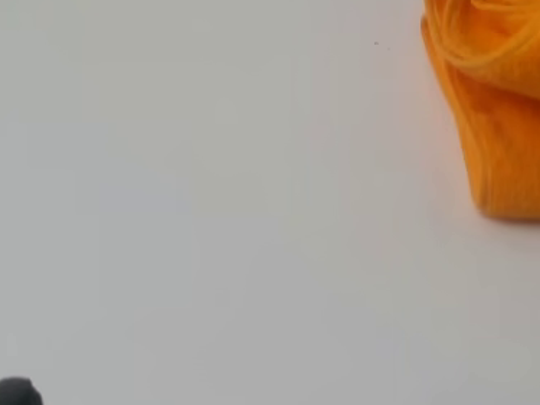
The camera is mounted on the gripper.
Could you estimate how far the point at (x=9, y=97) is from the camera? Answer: Around 53.1 centimetres.
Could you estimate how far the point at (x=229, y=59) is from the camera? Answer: Around 54.3 centimetres.
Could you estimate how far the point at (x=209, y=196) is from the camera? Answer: Around 48.3 centimetres.
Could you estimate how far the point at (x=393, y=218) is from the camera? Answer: Around 47.0 centimetres.
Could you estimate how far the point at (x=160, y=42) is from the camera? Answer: Around 55.5 centimetres.
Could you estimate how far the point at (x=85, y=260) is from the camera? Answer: Around 46.1 centimetres.
